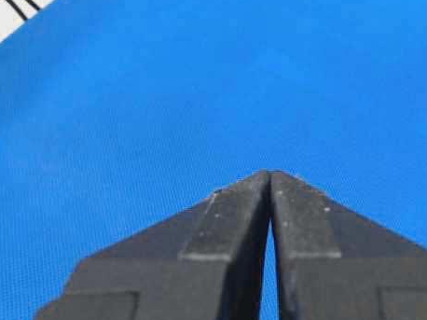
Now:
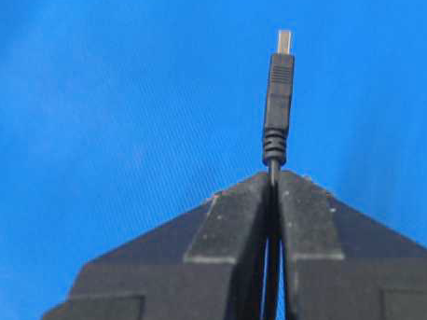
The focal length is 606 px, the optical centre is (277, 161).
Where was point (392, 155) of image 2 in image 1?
hidden
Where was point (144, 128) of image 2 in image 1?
[130, 198]
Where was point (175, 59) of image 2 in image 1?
[167, 145]
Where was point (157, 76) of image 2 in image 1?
[149, 156]
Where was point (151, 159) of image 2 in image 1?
[132, 226]
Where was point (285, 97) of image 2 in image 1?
hidden
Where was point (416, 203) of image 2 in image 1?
hidden
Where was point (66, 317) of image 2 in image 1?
on the gripper
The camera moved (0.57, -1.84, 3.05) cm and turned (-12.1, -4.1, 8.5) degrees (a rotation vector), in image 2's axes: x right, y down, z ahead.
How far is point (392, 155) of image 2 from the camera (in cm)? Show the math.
In image 1: hidden, so can't triangulate
Depth: about 23.4 cm
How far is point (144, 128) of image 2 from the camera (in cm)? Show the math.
In image 1: (130, 198)
Lens distortion: small
Without the rotation = (130, 198) rotated by (12.1, 4.1, -8.5) degrees = (172, 88)
Shift in y = 88 - 128 = -40 px
Pixels from centre = 88 - 161 = -73 px
Depth = (focal length * move down - pixels from centre * move ahead) / shift = (606 * (-1.84) - (-73) * 3.05) / (-40) = (-1115.04 - (-222.65)) / (-40) = -892.39 / (-40) = 22.3 cm
